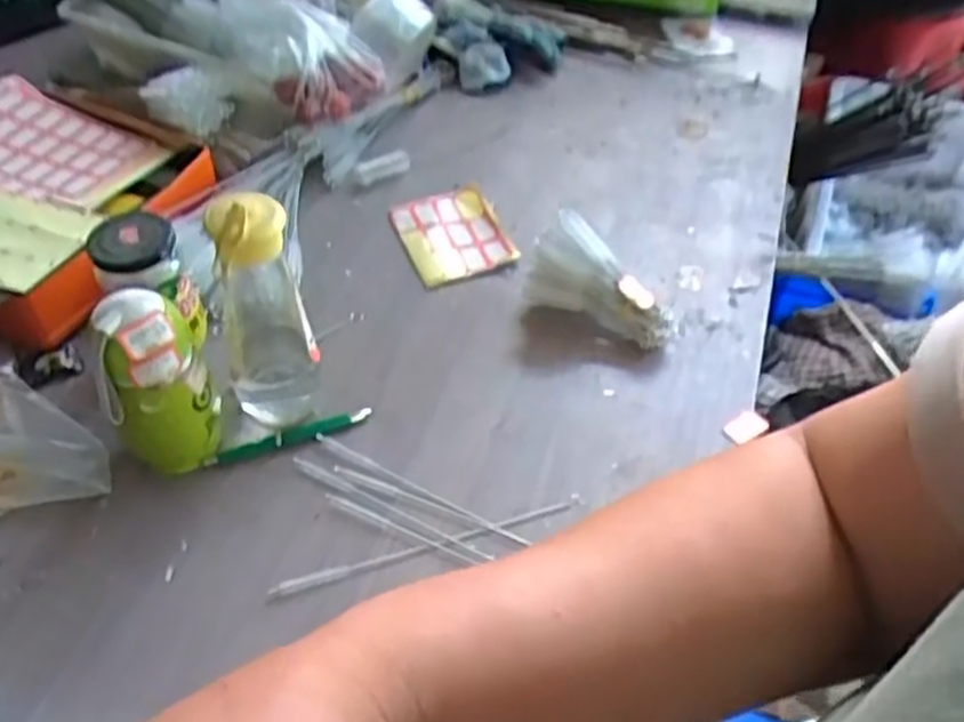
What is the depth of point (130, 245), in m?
0.666
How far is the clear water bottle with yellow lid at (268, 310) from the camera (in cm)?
64.3
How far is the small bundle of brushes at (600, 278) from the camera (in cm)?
77.1
